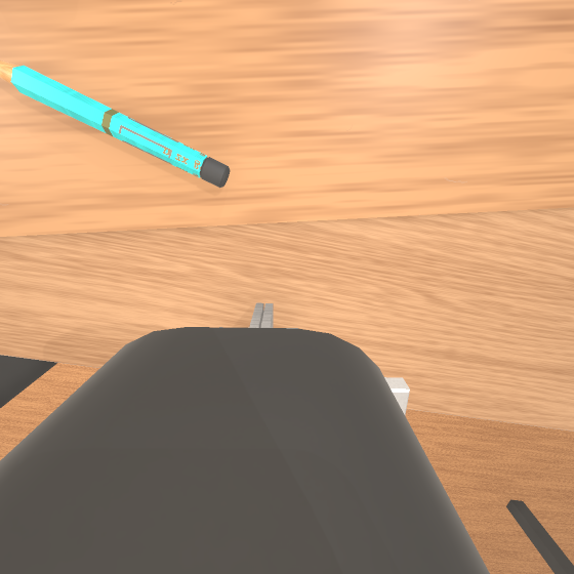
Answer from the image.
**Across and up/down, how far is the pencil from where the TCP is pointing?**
Left: 2 inches, up: 3 inches

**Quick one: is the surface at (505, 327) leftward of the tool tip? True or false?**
False

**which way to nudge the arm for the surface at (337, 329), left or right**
Right

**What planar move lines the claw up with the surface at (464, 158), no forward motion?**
Right: 3 inches, up: 3 inches

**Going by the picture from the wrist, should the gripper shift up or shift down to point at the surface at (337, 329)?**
Down

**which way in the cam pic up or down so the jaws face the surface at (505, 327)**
Down

